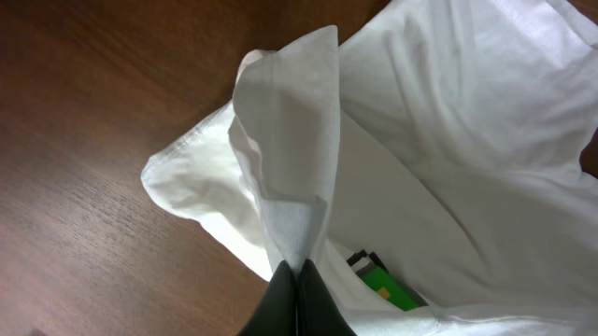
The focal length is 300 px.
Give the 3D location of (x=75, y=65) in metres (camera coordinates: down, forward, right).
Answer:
(-0.101, 0.293, -0.220)

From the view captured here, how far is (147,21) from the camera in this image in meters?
0.28

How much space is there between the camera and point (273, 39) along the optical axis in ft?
0.85

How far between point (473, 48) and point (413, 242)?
162 mm

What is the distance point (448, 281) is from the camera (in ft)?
0.83

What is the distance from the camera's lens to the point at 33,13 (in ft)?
0.97

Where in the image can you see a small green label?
(388, 286)

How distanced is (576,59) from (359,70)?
0.520 feet

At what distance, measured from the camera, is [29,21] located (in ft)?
0.97

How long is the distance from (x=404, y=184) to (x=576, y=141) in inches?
5.13

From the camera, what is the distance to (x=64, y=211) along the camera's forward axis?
0.31 m

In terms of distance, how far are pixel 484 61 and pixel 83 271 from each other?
0.42m

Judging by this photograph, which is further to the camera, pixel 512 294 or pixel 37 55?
pixel 37 55

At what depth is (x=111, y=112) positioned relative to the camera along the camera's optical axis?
29.1cm

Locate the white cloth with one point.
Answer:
(284,160)

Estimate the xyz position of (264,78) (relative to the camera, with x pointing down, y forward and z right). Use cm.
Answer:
(-6.7, 22.5, -2.6)

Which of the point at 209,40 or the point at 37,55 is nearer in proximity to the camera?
the point at 209,40

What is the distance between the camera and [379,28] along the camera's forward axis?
0.24 meters
